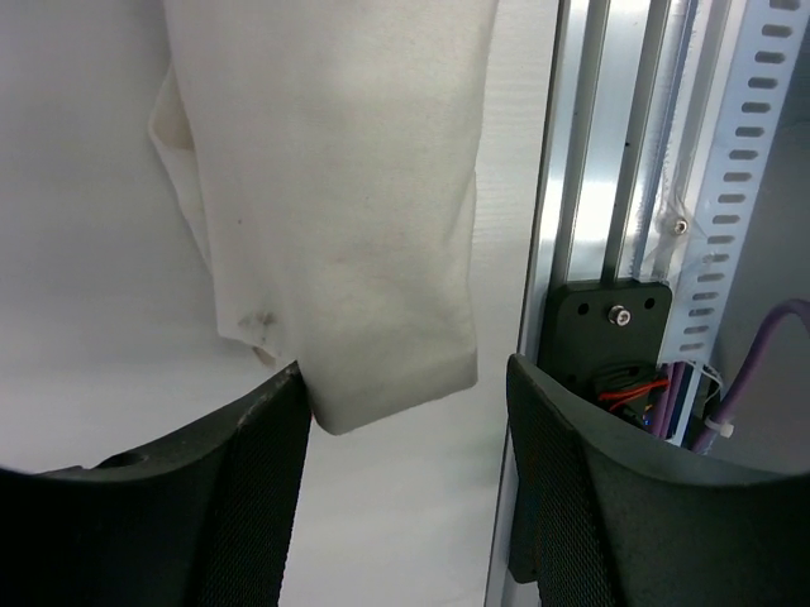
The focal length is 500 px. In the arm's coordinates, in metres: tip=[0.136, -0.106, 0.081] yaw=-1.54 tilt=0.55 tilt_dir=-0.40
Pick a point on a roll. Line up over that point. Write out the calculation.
Roll: pixel (343, 190)
Spot straight below the gripper: (406, 367)
Offset right in the picture ≈ -0.017 m
Offset up in the picture ≈ 0.055 m
Picture right, in the arm's axes = (cos(yaw), sin(yaw)) = (cos(-1.54), sin(-1.54)) = (0.031, -1.000)
Picture up, in the arm's axes = (-sin(yaw), cos(yaw)) = (1.000, 0.031)
Move = offset right × picture right + offset up × picture up = -0.017 × (0.031, -1.000) + 0.055 × (1.000, 0.031) = (0.054, 0.019) m
Target = tip + move = (0.136, -0.106) + (0.054, 0.019) = (0.190, -0.087) m
Length of the move = √(0.054² + 0.019²) = 0.057 m
Lined up before the move (within 0.02 m)? 0.057 ≥ 0.02, so no
